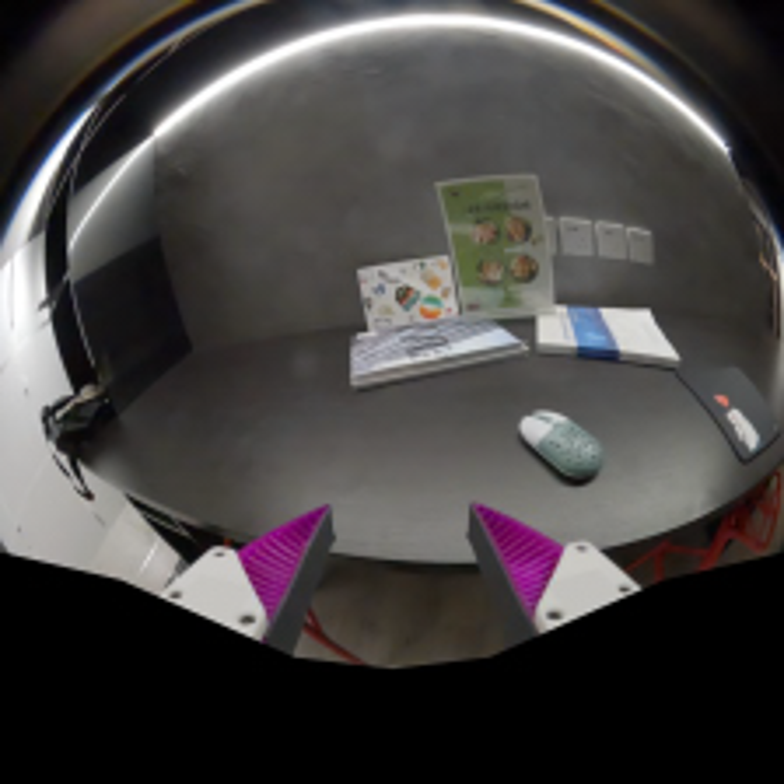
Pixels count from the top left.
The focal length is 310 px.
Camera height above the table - 24 cm
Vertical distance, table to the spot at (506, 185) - 33 cm
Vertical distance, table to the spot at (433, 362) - 2 cm
